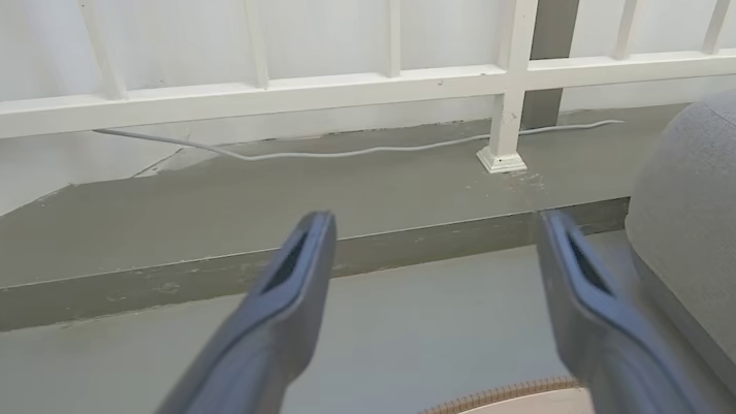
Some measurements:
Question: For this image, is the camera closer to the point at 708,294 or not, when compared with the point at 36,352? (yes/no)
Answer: yes

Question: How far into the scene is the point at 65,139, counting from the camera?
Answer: The camera's distance to the point at 65,139 comes out to 0.832 m.

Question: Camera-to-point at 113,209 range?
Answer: From the lens, the point at 113,209 is about 0.806 m away.

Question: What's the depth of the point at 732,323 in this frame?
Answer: In this image, the depth of the point at 732,323 is roughly 0.487 m.

